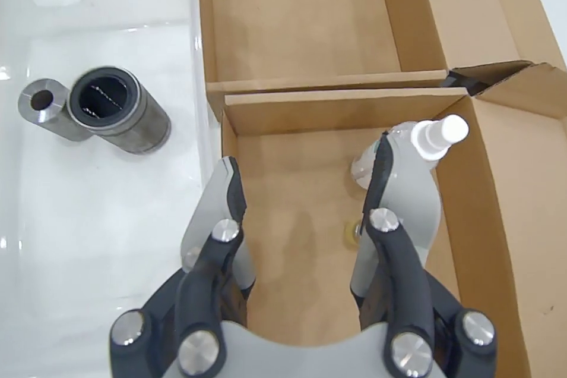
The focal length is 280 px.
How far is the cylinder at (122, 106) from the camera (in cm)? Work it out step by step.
Actual size: about 5.0 cm
Endpoints: (105, 140), (137, 80)
Size in pixels = sqrt((137 - 105)^2 + (140 - 80)^2) = 68 px
Distance = focal length * actual size / size in pixels = 280 * 5.0 / 68 = 20.6 cm
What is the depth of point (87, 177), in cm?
25.2
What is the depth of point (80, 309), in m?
0.23
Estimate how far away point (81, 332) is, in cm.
22.5
